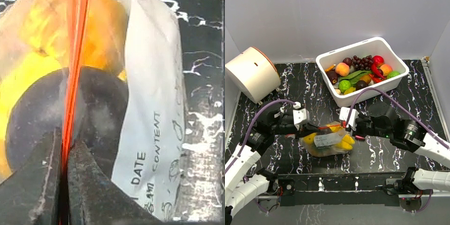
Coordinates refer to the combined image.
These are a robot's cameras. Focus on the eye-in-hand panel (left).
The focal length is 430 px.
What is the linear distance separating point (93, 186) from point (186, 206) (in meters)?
0.286

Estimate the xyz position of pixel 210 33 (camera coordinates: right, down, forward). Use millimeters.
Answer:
(97, -79, 437)

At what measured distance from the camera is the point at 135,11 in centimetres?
16.7

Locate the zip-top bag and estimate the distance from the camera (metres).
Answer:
(146, 43), 0.166 metres

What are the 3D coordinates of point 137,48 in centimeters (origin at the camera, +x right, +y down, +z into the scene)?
(0.9, -2.4, 16.4)

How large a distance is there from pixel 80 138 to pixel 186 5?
336 mm

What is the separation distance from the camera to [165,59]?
0.170 m

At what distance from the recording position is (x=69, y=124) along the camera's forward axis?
13.6 cm

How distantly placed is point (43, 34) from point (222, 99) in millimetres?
276

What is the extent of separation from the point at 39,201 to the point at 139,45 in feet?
0.294

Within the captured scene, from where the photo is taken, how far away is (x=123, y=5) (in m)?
0.171

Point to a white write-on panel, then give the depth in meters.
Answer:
[154,127], 0.162 meters

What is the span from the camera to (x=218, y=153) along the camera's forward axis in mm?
389

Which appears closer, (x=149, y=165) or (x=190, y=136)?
(x=149, y=165)

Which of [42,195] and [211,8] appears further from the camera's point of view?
[211,8]

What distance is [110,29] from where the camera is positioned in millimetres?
168

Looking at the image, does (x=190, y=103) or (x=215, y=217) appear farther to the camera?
(x=190, y=103)

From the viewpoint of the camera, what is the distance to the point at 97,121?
0.152 meters

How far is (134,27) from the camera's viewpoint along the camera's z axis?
0.541 feet
